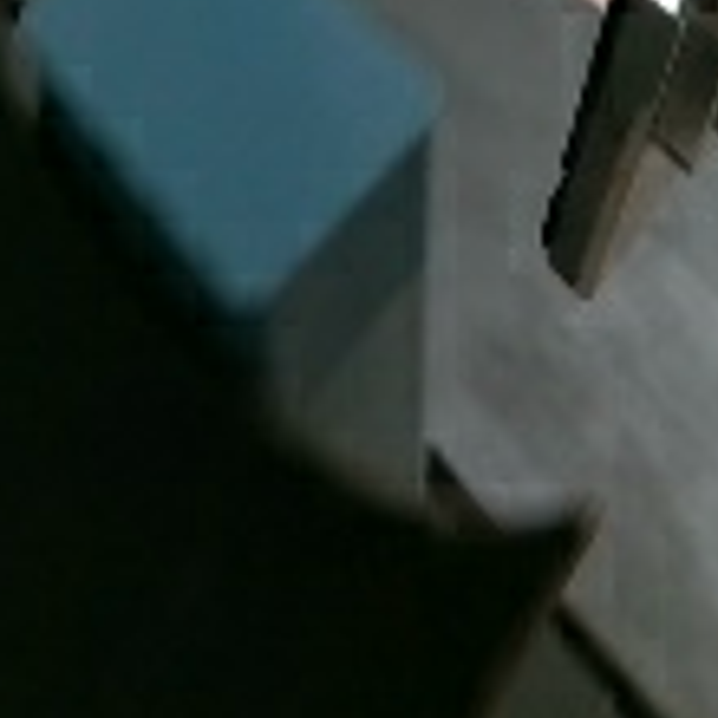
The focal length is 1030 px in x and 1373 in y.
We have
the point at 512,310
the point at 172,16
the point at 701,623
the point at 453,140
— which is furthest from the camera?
the point at 453,140

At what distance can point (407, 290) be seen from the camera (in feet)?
0.460

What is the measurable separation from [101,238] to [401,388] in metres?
0.049

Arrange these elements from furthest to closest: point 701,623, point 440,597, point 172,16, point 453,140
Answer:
point 453,140 > point 701,623 > point 172,16 > point 440,597

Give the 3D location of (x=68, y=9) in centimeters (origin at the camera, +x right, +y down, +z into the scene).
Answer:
(-3.8, -3.4, 13.0)

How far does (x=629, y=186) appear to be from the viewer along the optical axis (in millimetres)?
116

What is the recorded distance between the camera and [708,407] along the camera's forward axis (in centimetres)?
36.5

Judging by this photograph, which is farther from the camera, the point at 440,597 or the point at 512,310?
the point at 512,310

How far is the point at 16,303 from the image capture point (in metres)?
0.132

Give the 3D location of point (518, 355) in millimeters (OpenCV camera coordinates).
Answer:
(56, -2, 370)

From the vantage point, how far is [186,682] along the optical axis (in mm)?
118

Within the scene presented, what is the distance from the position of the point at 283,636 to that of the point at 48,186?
54 mm

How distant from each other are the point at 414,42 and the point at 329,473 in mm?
356

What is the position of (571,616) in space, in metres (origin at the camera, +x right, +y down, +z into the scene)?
(0.064, 0.058, 0.327)

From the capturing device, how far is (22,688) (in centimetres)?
12.9

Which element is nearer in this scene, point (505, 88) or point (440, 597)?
point (440, 597)

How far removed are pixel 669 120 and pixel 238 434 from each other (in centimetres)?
5.3

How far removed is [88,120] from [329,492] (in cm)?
4.7

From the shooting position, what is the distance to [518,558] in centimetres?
10.1

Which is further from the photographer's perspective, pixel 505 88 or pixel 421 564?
pixel 505 88

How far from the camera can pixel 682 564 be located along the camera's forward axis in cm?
33.6

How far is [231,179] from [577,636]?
23.6cm

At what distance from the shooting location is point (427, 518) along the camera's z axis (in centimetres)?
10.6
